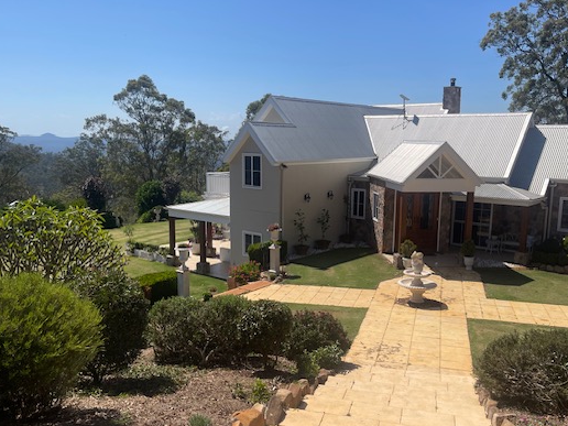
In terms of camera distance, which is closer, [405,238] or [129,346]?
[129,346]

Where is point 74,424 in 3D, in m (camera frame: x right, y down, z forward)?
(-2.48, 2.50, 6.04)

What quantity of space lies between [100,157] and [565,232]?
4847 cm

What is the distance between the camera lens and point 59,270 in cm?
1153

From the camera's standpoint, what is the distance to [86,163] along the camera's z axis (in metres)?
63.4

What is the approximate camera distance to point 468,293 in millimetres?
16556

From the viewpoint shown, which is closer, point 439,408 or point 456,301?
point 439,408

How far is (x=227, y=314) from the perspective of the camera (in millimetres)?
9669

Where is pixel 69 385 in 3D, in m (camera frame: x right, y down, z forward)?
(-2.67, 2.16, 6.38)

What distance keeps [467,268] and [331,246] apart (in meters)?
6.39

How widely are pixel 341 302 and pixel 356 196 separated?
9004mm

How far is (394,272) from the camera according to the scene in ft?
62.9

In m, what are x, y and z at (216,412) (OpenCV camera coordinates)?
(-0.88, 2.61, 6.62)

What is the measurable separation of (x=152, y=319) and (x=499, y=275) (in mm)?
13741

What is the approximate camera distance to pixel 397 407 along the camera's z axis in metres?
7.76

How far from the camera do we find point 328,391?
340 inches

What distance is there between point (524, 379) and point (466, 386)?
6.73ft

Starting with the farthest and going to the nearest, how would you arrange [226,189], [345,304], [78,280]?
[226,189]
[345,304]
[78,280]

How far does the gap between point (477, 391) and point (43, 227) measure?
9.39 meters

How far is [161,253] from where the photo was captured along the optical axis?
26147 millimetres

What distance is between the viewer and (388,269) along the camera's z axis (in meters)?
19.6

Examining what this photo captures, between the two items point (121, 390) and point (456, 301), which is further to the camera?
point (456, 301)

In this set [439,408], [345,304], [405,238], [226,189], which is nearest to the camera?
[439,408]
